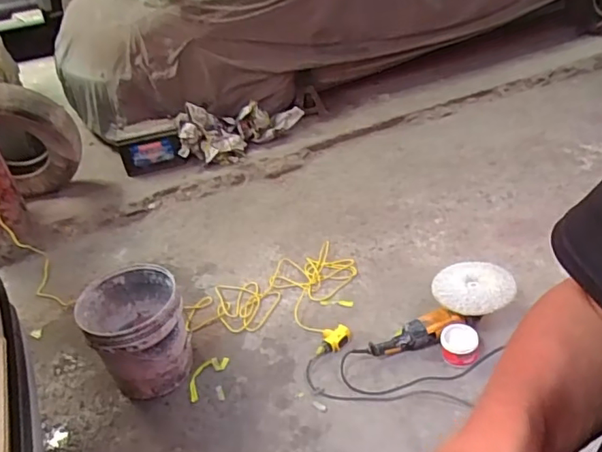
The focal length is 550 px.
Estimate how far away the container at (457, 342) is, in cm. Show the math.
Opposite edges: (460, 323), (460, 367)
Real size ≈ 13.1 cm
Size in the image = 367 - 323 = 44 px
Distance from the camera = focal length × real size / size in the image = 550 × 13.1 / 44 = 163.8 cm
